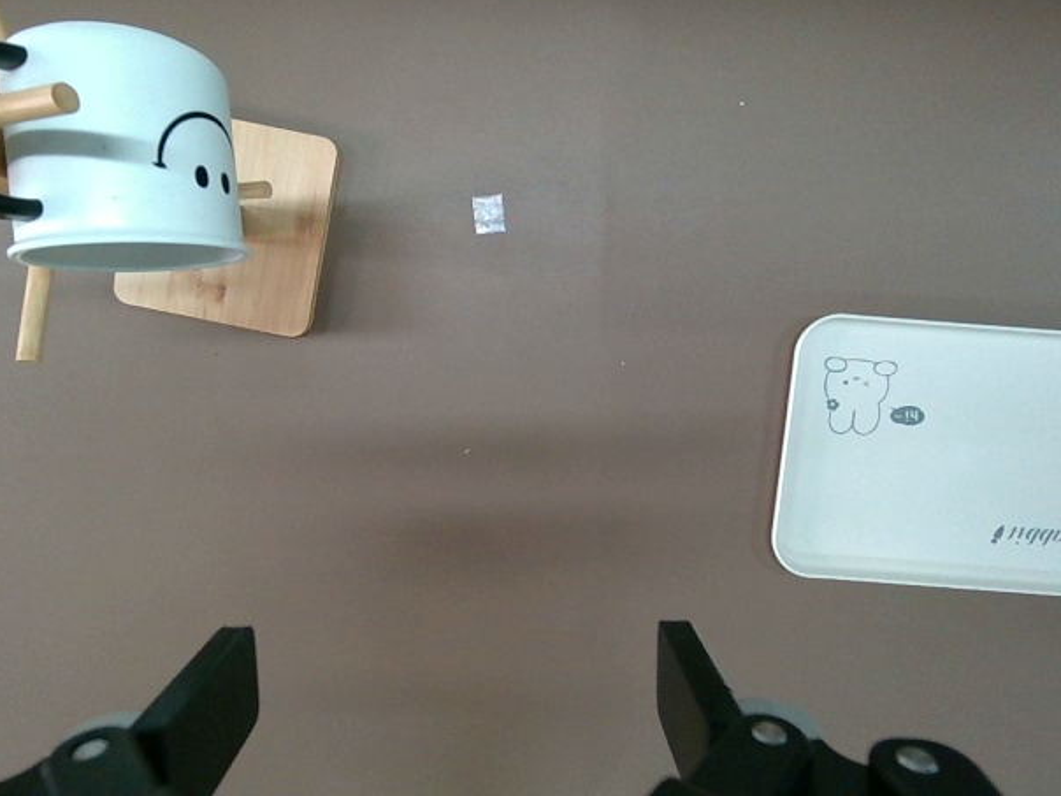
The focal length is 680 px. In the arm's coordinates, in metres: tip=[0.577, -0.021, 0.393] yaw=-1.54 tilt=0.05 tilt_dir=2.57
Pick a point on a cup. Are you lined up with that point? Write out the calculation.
Cup: pixel (122, 144)
Where the gripper would land: (506, 393)
Error right in the picture ≈ -0.142 m
Error up in the picture ≈ 0.144 m
Picture right, in the arm's axes = (cos(yaw), sin(yaw)) = (cos(-1.54), sin(-1.54)) = (0.031, -1.000)
Picture up, in the arm's axes = (-sin(yaw), cos(yaw)) = (1.000, 0.031)
Move = error right * picture right + error up * picture up = -0.142 * (0.031, -1.000) + 0.144 * (1.000, 0.031) = (0.140, 0.146) m
Target = tip + move = (0.577, -0.021) + (0.140, 0.146) = (0.717, 0.125) m
Distance to move = sqrt(0.140^2 + 0.146^2) = 0.202 m
Lined up (within 0.02 m)? 0.202 >= 0.02, so no
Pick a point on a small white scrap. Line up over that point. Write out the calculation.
Small white scrap: pixel (489, 217)
Where the gripper would land: (506, 393)
Error right in the picture ≈ -0.012 m
Error up in the picture ≈ 0.144 m
Picture right, in the arm's axes = (cos(yaw), sin(yaw)) = (cos(-1.54), sin(-1.54)) = (0.031, -1.000)
Picture up, in the arm's axes = (-sin(yaw), cos(yaw)) = (1.000, 0.031)
Move = error right * picture right + error up * picture up = -0.012 * (0.031, -1.000) + 0.144 * (1.000, 0.031) = (0.144, 0.016) m
Target = tip + move = (0.577, -0.021) + (0.144, 0.016) = (0.721, -0.005) m
Distance to move = sqrt(0.144^2 + 0.016^2) = 0.145 m
Lined up before moving (within 0.02 m)? 0.145 >= 0.02, so no
